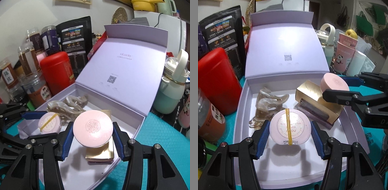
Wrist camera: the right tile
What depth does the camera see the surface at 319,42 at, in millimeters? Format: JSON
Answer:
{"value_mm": 245}
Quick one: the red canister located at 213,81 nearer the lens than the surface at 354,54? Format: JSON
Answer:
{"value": true}
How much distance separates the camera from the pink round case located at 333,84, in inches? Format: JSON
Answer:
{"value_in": 4.8}
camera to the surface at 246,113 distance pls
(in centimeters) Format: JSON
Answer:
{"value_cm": 17.1}
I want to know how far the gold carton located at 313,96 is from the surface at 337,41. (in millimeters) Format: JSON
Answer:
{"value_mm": 315}
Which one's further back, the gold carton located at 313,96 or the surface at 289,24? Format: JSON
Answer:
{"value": "surface at 289,24"}
